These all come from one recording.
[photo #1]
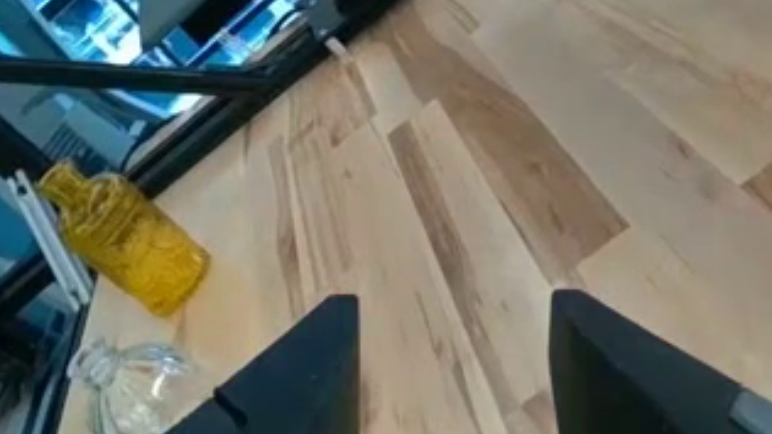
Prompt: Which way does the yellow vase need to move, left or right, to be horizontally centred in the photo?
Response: Right

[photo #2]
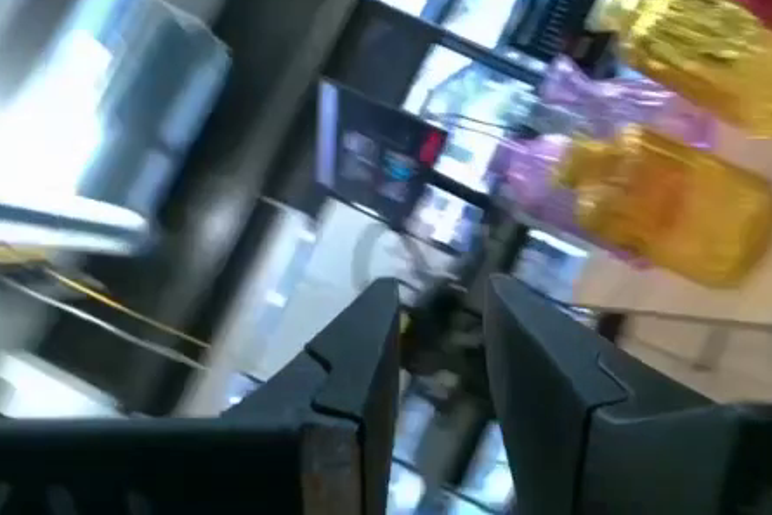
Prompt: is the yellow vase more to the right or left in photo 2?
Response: Right

